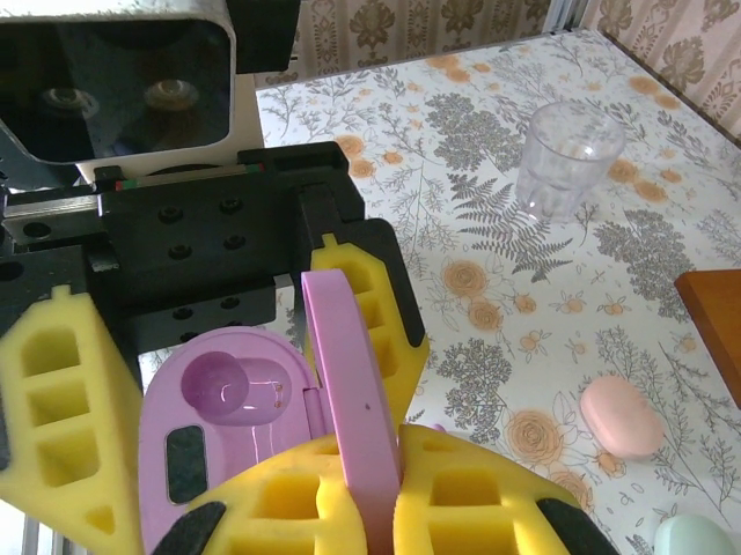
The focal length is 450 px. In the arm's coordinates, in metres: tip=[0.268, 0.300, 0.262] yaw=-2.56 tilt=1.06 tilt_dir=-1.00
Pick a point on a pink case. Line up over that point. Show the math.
Pink case: at (623, 422)
Where the gripper would land: (379, 449)
Offset right in the image ~ 0.180 m
Offset up in the image ~ 0.075 m
Image right, in the arm's axes = (cos(yaw), sin(yaw)) = (cos(-2.56), sin(-2.56)) = (-0.836, -0.549)
Image up, in the arm's axes = (-sin(yaw), cos(yaw)) = (0.549, -0.836)
Move = offset right * image right + offset up * image up = 0.180 * (-0.836, -0.549) + 0.075 * (0.549, -0.836) = (-0.109, -0.162) m
Target = tip + move = (0.268, 0.300) + (-0.109, -0.162) = (0.159, 0.138) m
Distance to move = sqrt((-0.109)**2 + (-0.162)**2) = 0.195 m
Already lined up (within 0.02 m)? 0.195 >= 0.02, so no
